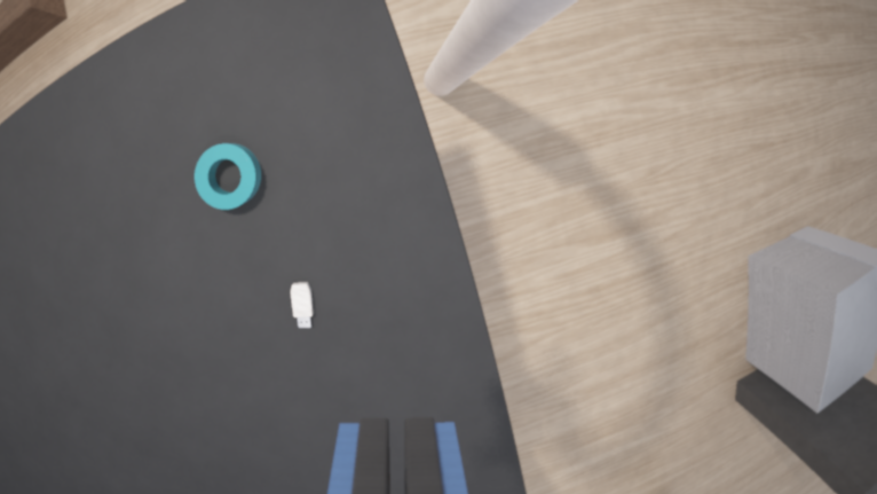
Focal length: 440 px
In the gripper's forward direction, the gap from the tips to the roll of tape located at (210, 180) measures 11.1 inches.
The horizontal and vertical correction to target the roll of tape located at (210, 180) is 6.5 inches left and 1.8 inches up.
The off-center distance of the USB stick located at (302, 304) from the gripper centerline is 3.4 inches left.
Compared with the fingertips, the surface at (196, 335) sits off to the side by 8.0 inches left.
To grasp the surface at (432, 350), the jaws have to slide right.
Distance from the claw tips to the surface at (100, 265) is estimated at 16.8 inches.
